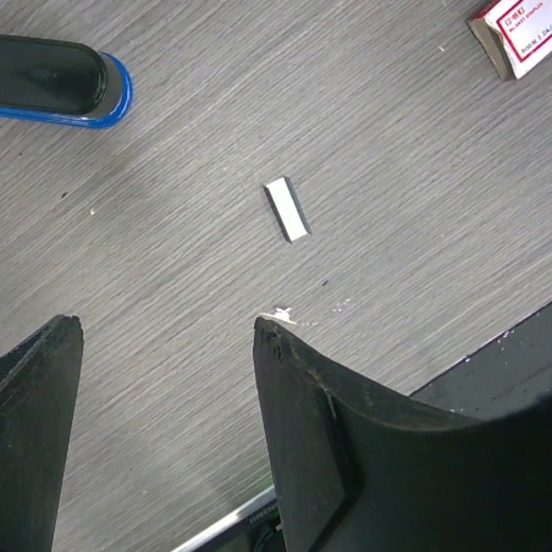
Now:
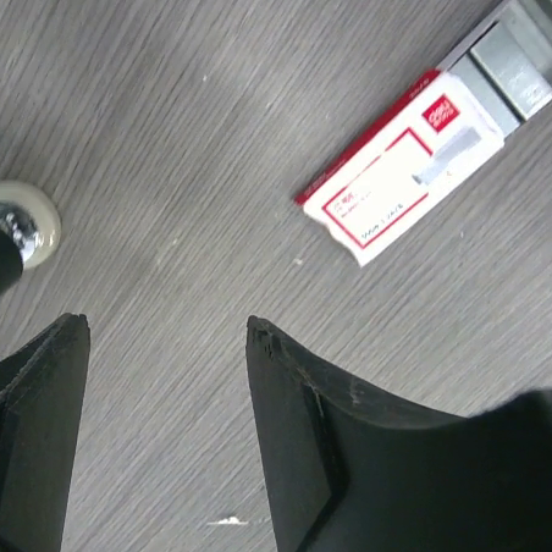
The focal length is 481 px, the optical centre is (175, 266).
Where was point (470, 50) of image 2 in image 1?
out of view
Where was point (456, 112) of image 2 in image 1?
out of view
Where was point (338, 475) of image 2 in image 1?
on the gripper
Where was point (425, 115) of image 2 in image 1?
out of view
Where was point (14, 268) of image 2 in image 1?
moved
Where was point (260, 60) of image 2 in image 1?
out of view
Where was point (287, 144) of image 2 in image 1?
out of view
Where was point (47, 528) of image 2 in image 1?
on the gripper
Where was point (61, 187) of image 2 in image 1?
out of view
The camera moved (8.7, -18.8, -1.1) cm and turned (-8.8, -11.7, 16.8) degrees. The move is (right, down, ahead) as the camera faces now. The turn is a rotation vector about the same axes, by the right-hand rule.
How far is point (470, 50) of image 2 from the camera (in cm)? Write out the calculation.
Match in image 1: out of view, so can't triangulate
Depth by eye ≈ 16.5 cm
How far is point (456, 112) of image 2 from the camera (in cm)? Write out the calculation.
Match in image 1: out of view, so can't triangulate
Depth by eye ≈ 17.1 cm
